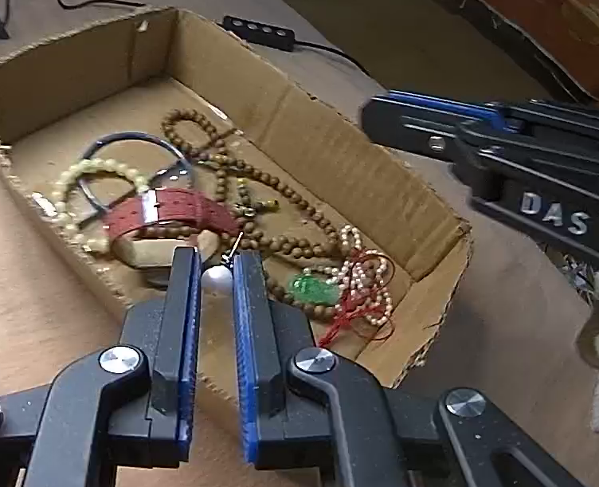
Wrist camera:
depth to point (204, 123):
32.4 cm.
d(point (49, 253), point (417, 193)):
21.5 cm.
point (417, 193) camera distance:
29.2 cm.
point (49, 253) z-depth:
24.4 cm.
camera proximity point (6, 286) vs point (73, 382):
Point (73, 382).
